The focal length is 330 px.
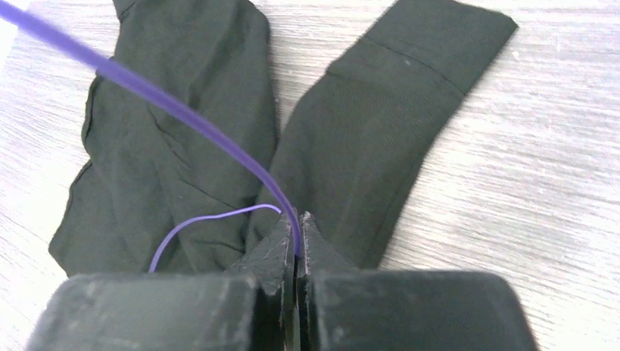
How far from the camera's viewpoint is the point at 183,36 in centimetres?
32.3

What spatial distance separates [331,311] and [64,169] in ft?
1.485

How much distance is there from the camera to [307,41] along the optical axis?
0.926ft

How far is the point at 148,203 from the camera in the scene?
0.254 metres

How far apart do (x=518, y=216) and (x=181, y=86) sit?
0.286 meters

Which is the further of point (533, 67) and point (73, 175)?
point (73, 175)

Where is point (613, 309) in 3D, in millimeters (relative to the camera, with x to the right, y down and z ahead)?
(158, 70, 171)

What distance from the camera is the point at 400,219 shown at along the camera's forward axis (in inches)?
8.70

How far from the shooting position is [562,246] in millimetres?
185

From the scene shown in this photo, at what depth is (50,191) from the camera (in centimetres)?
38.0

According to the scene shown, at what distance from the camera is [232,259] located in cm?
21.1

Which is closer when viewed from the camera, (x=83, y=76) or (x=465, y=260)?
(x=465, y=260)

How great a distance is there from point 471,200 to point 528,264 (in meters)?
0.047

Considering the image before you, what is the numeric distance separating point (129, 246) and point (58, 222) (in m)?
0.179

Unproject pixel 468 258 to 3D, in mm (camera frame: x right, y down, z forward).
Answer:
(97, 51, 201)

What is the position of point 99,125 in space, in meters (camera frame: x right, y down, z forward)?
(-0.220, -0.052, 0.336)

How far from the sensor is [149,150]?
0.285 metres

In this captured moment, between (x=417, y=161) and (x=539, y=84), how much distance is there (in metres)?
0.088

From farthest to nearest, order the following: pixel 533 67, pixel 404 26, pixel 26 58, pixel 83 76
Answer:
pixel 26 58
pixel 83 76
pixel 404 26
pixel 533 67

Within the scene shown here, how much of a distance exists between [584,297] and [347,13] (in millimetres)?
251

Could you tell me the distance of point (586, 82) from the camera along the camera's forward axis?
0.198 meters

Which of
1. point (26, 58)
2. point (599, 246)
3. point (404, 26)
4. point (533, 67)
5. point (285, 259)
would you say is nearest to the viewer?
point (285, 259)
